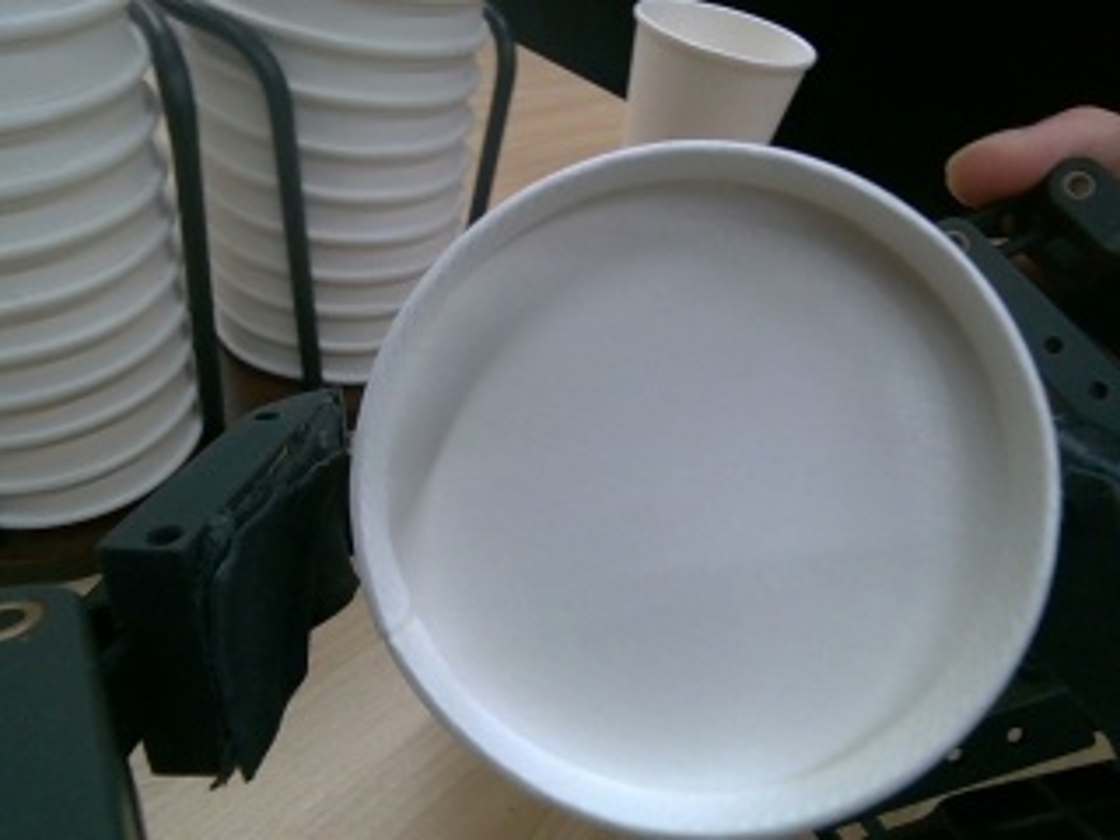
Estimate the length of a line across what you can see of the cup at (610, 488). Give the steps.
Physical size ≈ 7.3 cm
Edges: (351, 488), (1058, 488)
Size in the image = 1058 − 351 = 707 px
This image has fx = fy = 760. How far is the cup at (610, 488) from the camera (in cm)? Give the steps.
Distance from the camera = focal length × physical size ÷ size in the image = 760 × 7.3 ÷ 707 = 7.8 cm
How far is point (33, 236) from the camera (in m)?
0.16
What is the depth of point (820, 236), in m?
0.08
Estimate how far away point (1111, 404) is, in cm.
12.0
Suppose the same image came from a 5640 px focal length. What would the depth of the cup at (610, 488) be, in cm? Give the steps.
Distance from the camera = focal length × physical size ÷ size in the image = 5640 × 7.3 ÷ 707 = 58.2 cm
